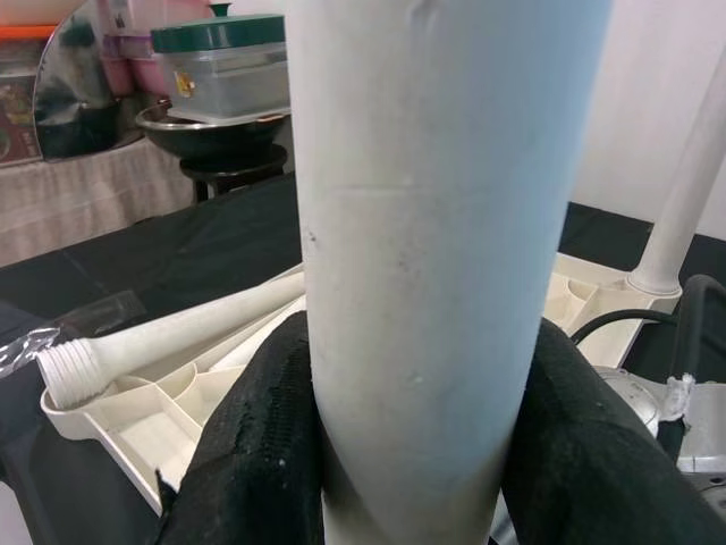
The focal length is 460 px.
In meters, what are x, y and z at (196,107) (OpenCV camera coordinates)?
(-0.343, -0.348, 0.954)

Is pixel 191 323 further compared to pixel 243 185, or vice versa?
pixel 243 185

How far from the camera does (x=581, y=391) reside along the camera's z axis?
0.203 ft

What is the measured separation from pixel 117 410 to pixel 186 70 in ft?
2.527

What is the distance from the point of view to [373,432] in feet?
0.198

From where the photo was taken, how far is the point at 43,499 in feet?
1.138

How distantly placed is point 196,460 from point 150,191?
1150mm

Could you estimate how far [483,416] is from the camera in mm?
60

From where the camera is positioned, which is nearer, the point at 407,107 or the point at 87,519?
the point at 407,107

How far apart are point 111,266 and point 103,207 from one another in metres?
0.484

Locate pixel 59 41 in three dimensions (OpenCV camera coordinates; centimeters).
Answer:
(-63.3, -48.9, 95.6)

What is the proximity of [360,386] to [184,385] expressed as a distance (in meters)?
0.379

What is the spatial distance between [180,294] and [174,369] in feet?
0.502

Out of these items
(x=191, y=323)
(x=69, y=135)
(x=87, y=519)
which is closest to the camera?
(x=87, y=519)

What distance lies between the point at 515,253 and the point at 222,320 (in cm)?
41.0

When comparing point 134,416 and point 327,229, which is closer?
point 327,229

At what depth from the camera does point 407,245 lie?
0.052 metres

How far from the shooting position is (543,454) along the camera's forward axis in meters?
0.060

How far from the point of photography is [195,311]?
0.433 meters

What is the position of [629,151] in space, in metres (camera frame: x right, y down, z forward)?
(0.421, -0.192, 0.707)

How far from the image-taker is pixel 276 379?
0.218ft

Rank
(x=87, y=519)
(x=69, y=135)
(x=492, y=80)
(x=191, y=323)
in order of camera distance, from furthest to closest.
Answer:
(x=69, y=135), (x=191, y=323), (x=87, y=519), (x=492, y=80)

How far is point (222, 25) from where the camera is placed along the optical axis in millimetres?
869
